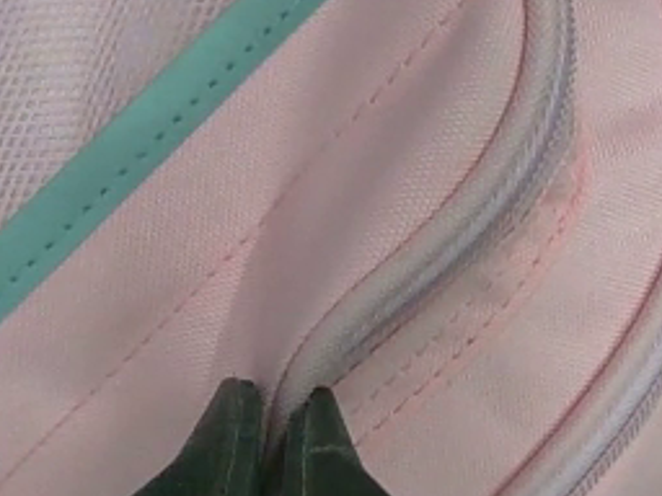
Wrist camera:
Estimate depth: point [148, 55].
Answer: Relative to the camera, point [148, 55] sits at a depth of 167 millimetres.
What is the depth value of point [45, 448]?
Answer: Point [45, 448] lies at roughly 164 millimetres from the camera.
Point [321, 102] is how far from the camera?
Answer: Measured from the camera, point [321, 102] is 161 millimetres away.
